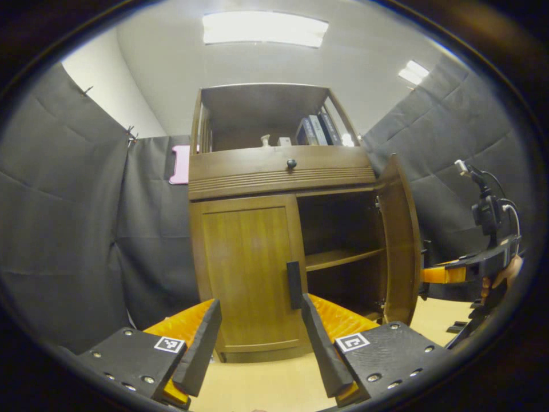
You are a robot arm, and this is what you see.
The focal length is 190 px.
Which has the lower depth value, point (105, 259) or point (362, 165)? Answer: point (362, 165)
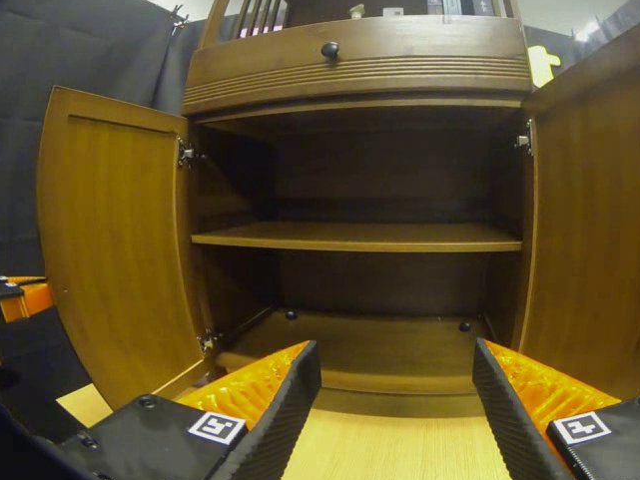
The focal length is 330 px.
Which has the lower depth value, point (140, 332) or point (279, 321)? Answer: point (140, 332)
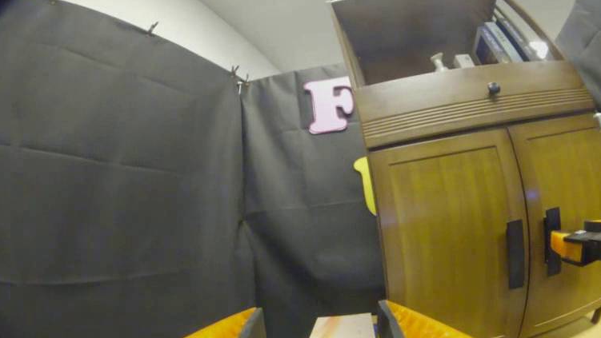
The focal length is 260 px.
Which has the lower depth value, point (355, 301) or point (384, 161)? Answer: point (384, 161)
